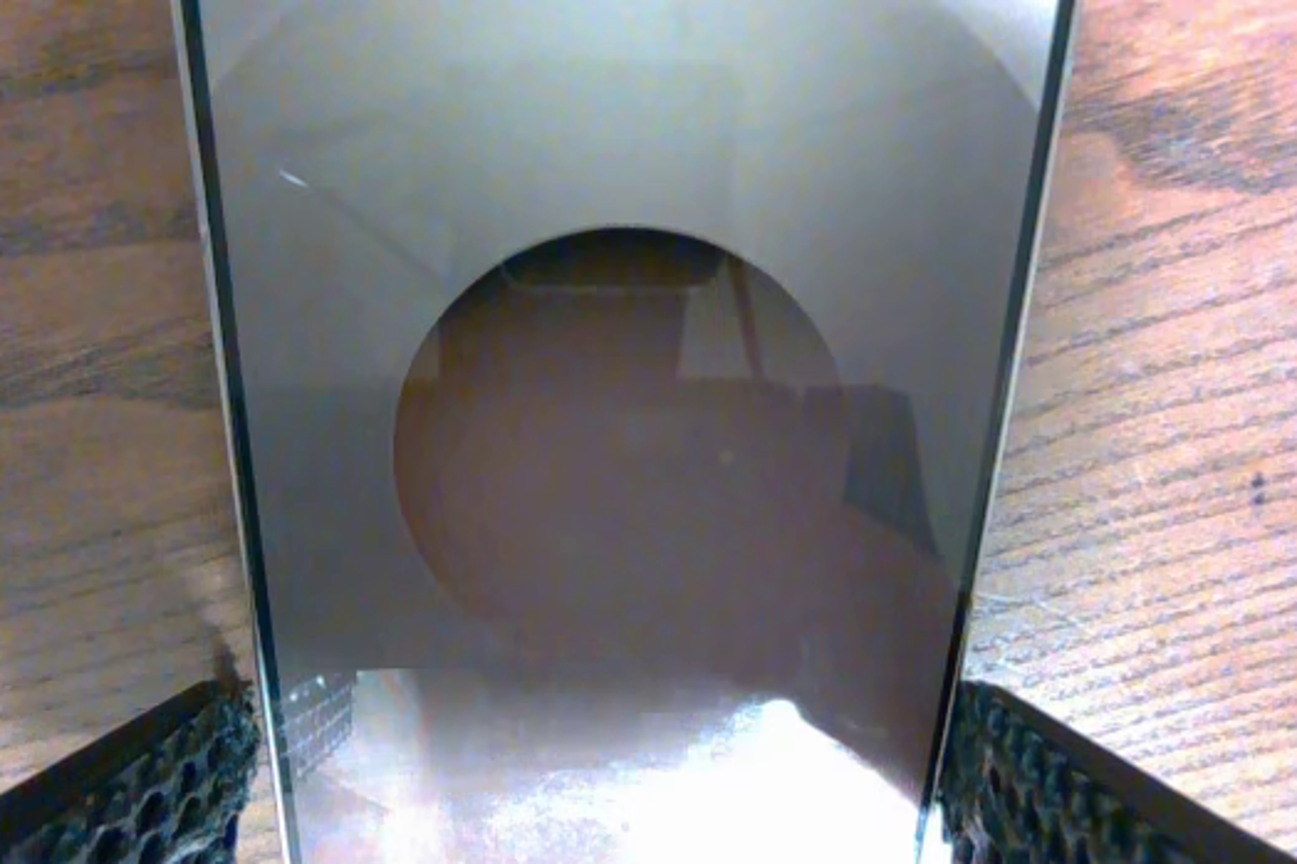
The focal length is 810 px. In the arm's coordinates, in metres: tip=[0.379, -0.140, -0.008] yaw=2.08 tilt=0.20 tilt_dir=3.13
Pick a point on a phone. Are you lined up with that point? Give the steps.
Phone: pixel (622, 236)
Spot straight below the gripper: (592, 718)
Error right in the picture ≈ 0.003 m
Error up in the picture ≈ 0.057 m
Picture right, in the arm's axes = (cos(yaw), sin(yaw)) = (cos(2.08), sin(2.08)) = (-0.487, 0.873)
Picture up, in the arm's axes = (-sin(yaw), cos(yaw)) = (-0.873, -0.487)
Move = error right × picture right + error up × picture up = 0.003 × (-0.487, 0.873) + 0.057 × (-0.873, -0.487) = (-0.051, -0.025) m
Target = tip + move = (0.379, -0.140) + (-0.051, -0.025) = (0.328, -0.165) m
Distance to move = √((-0.051)² + (-0.025)²) = 0.057 m
Lined up (within 0.02 m)? 0.057 ≥ 0.02, so no
